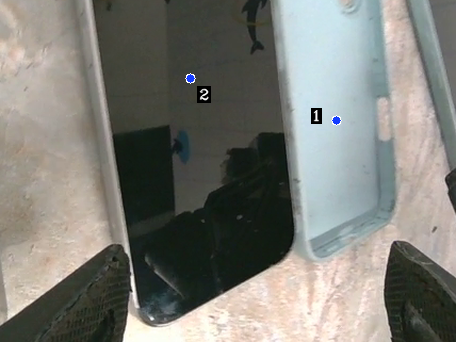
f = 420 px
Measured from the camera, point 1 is 7.6 inches away.
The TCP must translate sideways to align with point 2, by 0.8 inches to the left.
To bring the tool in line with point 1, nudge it right.
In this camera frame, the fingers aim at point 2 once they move up.
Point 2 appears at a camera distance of 5.1 inches.
